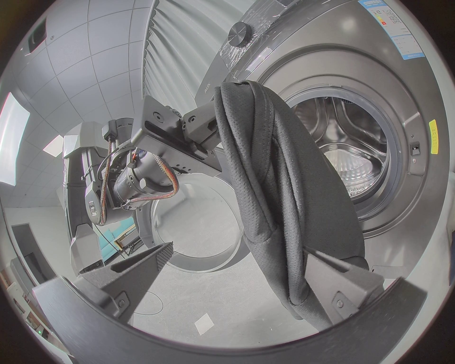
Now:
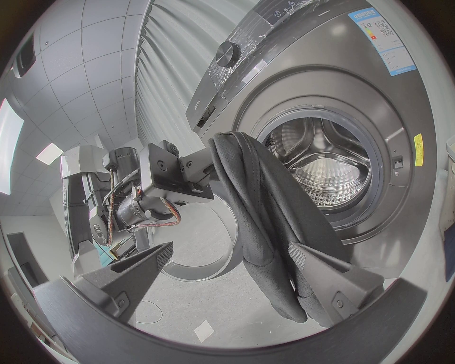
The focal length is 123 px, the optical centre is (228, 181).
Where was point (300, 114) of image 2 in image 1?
[317, 93]
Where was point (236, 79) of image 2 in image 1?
[249, 58]
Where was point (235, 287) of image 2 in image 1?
[239, 281]
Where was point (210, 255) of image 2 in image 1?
[216, 245]
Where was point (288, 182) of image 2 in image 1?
moved
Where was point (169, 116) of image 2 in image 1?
[177, 108]
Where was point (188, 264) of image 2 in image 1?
[192, 255]
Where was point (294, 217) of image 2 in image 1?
moved
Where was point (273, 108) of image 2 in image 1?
[288, 88]
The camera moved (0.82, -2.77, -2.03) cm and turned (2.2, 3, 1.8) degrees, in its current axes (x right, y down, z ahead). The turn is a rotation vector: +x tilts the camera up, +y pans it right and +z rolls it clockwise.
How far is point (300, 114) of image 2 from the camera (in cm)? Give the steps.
Same point in image 1: (317, 93)
Lens distortion: too large to triangulate
Depth ~ 19.1 cm
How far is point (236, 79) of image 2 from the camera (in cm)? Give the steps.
Same point in image 1: (249, 58)
Lens distortion: too large to triangulate
Depth ~ 21.9 cm
